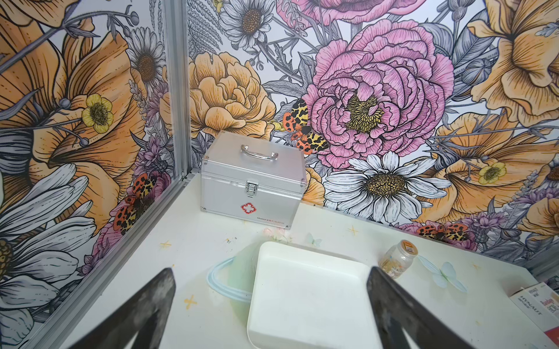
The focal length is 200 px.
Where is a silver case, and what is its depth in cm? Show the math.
Location: (231, 170)
Endpoints: (201, 168), (304, 191)
Size in pixels = √((304 − 201)² + (191 − 168)²) = 106 px
Actual size ≈ 24.9 cm
Depth = focal length × actual size ÷ size in pixels = 200 × 24.9 ÷ 106 = 47.0 cm
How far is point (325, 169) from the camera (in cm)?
60.7
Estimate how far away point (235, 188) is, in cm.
48.3
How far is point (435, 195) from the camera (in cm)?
58.4
